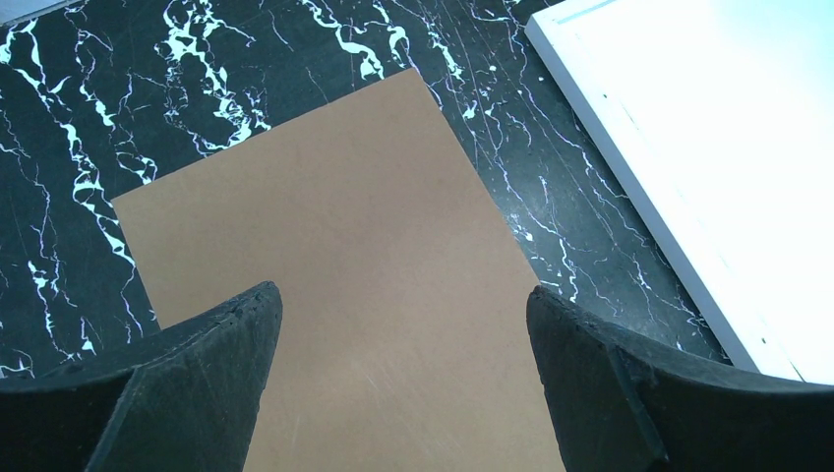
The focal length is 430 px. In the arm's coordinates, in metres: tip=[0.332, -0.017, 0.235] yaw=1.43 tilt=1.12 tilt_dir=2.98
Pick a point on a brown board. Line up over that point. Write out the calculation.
Brown board: pixel (339, 208)
Where the gripper would land: (393, 321)
Error right in the image ≈ -0.048 m
Error up in the image ≈ 0.099 m
Image right, in the arm's axes = (cos(yaw), sin(yaw)) = (cos(1.43), sin(1.43)) = (0.140, 0.990)
Image up, in the arm's axes = (-sin(yaw), cos(yaw)) = (-0.990, 0.140)
Move = error right × image right + error up × image up = -0.048 × (0.140, 0.990) + 0.099 × (-0.990, 0.140) = (-0.105, -0.034) m
Goal = tip + move = (0.332, -0.017) + (-0.105, -0.034) = (0.227, -0.051) m
Length of the move = √((-0.105)² + (-0.034)²) = 0.110 m
Lined up before the move (within 0.02 m)? 0.110 ≥ 0.02, so no
